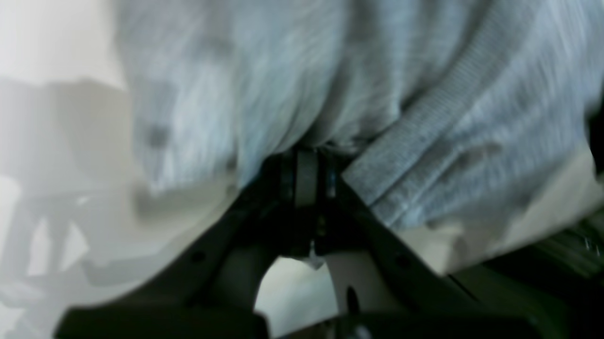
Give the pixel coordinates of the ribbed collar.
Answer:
[406,141]

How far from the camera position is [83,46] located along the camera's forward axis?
0.296ft

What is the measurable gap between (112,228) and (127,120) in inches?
2.24

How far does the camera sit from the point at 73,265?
123 mm

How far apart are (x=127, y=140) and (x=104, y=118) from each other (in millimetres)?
11

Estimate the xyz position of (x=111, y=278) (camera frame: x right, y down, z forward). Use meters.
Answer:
(-0.104, 0.057, 0.134)

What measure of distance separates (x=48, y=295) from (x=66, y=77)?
0.109m

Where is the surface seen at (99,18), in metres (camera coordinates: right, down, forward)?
(-0.074, -0.055, 0.090)

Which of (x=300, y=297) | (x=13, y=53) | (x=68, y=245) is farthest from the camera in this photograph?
(x=300, y=297)

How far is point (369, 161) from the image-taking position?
0.434 ft

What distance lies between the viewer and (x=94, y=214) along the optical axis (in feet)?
0.383

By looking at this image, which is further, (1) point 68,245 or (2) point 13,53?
(1) point 68,245

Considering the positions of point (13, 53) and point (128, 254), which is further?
point (128, 254)

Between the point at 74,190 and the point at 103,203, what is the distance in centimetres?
1.2

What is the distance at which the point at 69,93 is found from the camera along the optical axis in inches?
3.69

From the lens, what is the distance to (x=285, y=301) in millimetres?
206

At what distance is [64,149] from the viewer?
0.329ft

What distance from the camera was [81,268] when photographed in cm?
12.5
